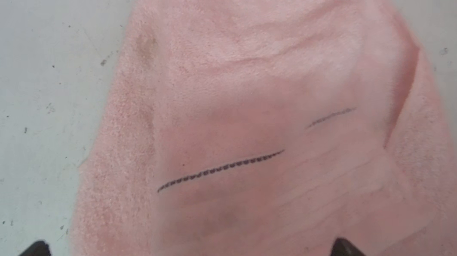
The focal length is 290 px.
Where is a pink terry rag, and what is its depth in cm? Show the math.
Location: (348, 159)
Endpoints: (96, 139), (444, 118)
Apparent size = sqrt((444 - 96)^2 + (139 - 118)^2) = 349 px
Physical size: about 23.8 cm
Distance = focal length * physical size / apparent size = 290 * 23.8 / 349 = 19.8 cm
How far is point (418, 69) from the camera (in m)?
0.197
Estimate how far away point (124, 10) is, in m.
0.242
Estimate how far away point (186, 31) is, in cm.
21.4
